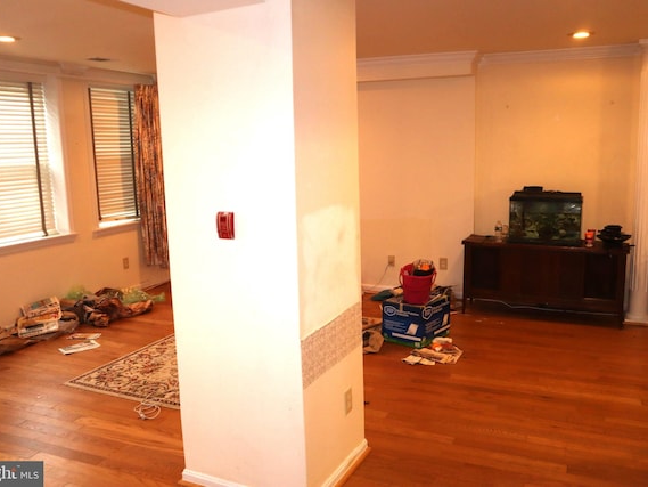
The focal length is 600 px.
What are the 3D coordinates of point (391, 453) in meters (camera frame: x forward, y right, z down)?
(3.03, 0.34, 1.07)

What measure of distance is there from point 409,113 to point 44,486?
14.4 ft

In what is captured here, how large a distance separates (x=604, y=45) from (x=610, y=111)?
0.57 metres

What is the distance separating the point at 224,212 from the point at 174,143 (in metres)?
0.38

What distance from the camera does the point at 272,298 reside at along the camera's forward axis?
243 cm

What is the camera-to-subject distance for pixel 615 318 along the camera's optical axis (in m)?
5.12

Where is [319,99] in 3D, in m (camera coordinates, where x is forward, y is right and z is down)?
(2.41, -0.02, -0.58)

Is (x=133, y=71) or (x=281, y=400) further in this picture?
(x=133, y=71)

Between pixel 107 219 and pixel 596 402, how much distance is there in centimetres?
484

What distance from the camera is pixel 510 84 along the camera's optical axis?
547cm

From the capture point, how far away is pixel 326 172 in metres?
2.50

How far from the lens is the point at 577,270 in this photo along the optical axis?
196 inches

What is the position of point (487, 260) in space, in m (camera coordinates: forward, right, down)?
(5.46, 1.50, 0.16)

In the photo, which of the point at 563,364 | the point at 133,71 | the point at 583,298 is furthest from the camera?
the point at 133,71

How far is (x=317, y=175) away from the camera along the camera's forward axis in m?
2.44

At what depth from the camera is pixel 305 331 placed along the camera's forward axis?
8.02 ft

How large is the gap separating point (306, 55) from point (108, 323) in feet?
12.4

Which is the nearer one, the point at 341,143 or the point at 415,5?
the point at 341,143

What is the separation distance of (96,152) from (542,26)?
4.26m

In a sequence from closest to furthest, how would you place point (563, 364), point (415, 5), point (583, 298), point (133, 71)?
point (415, 5)
point (563, 364)
point (583, 298)
point (133, 71)

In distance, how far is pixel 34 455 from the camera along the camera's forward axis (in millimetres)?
3156

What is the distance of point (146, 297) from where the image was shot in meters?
5.78
